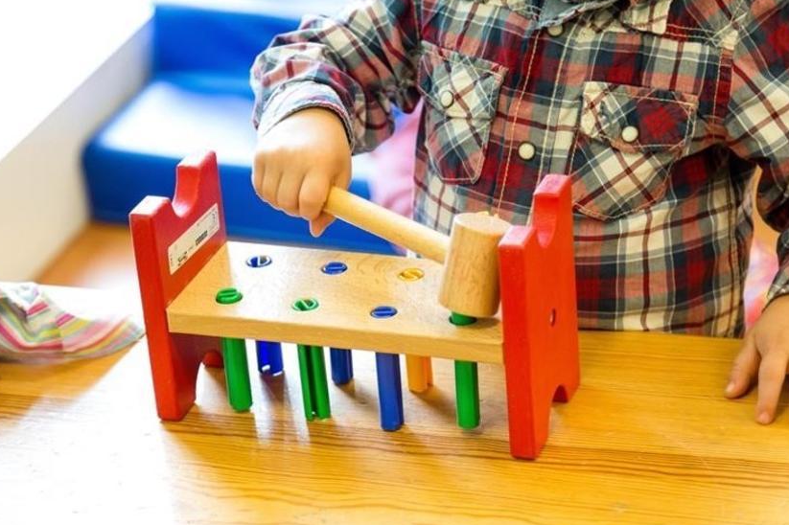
[request] Measure the wooden pounding bench toy at pixel (361,304) for me, longest side. Use centimeters. Write numbers in words.
[reply] Twenty-three centimetres.
[request] Give me the width of the green peg at pixel (466,382), please. Use centimeters. Write numbers in words.
[reply] One centimetre.
[request] The red wooden end piece at pixel (540,316): how long? Use centimeters. Write numbers in words.
[reply] Fifteen centimetres.
